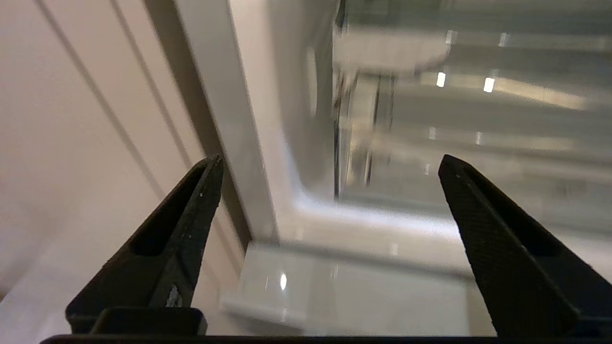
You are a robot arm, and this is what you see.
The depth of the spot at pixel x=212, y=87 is 160 mm.
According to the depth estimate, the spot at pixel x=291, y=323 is 239 mm from the camera.
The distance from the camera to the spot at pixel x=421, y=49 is 143 mm.
